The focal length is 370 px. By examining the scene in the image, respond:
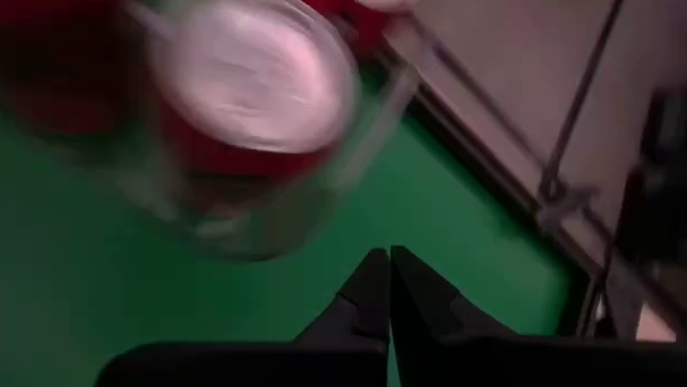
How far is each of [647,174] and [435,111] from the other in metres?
2.36

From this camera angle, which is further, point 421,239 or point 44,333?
point 421,239

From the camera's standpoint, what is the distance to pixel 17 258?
17.9cm

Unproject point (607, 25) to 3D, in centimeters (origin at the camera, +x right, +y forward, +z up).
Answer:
(165.5, 230.8, 105.4)

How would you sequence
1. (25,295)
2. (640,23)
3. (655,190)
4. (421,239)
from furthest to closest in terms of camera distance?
(640,23), (655,190), (421,239), (25,295)

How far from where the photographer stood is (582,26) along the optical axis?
2.17 m

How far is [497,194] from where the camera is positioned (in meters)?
0.33

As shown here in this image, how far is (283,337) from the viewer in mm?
229

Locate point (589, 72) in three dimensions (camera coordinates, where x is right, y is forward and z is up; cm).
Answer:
(141.2, 211.3, 69.3)

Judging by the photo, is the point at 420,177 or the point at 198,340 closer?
the point at 198,340

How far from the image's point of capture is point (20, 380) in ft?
0.56

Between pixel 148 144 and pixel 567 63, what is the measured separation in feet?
7.74

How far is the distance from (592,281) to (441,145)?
20.8 cm

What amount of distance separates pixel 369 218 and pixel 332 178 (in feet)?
0.14

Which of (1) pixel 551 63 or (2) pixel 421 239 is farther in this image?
(1) pixel 551 63

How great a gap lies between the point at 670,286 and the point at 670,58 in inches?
66.02

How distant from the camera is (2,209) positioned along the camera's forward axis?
181 mm

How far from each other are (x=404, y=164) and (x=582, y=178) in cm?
200.3

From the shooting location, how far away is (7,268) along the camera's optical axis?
177 mm

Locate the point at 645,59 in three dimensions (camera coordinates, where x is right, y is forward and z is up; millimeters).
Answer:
(2017, 2453, 895)

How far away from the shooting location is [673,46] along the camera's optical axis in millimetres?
2667

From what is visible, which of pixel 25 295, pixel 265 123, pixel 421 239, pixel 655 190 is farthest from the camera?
pixel 655 190

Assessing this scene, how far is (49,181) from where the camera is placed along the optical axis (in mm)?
191
